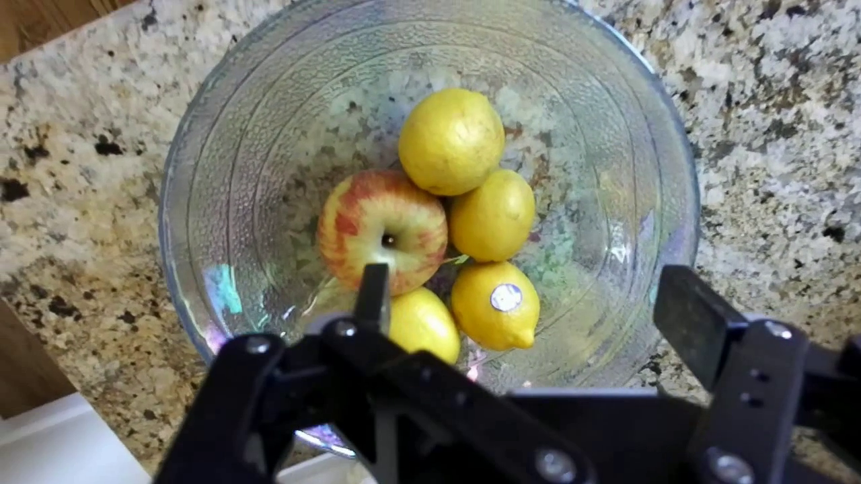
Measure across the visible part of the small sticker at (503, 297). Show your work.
True size ≈ 2.2 cm
Edges: (490, 297), (522, 297)
Size in the image = 522 - 490 = 32 px
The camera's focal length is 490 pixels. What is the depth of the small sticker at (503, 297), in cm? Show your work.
Depth = focal length × true size / size in the image = 490 × 2.2 / 32 = 33.7 cm
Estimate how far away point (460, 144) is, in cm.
27.1
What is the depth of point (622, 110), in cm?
27.0
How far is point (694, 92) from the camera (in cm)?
34.3
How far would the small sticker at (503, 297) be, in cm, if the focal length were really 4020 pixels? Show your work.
Depth = focal length × true size / size in the image = 4020 × 2.2 / 32 = 276.4 cm
